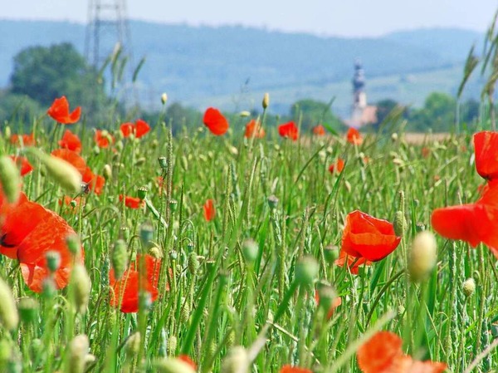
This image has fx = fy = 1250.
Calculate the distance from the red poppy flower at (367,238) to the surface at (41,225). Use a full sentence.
The surface at (41,225) lies at a distance from the red poppy flower at (367,238) of about 0.36 metres.
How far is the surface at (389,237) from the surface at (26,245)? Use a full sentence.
The distance from the surface at (389,237) to the surface at (26,245) is 0.40 metres.
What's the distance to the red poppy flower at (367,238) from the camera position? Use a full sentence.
The camera sees the red poppy flower at (367,238) at a depth of 1.39 metres.
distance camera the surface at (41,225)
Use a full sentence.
Measured from the camera, the surface at (41,225) is 1.37 metres away.
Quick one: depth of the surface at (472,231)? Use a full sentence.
The distance from the camera to the surface at (472,231) is 1.30 metres.
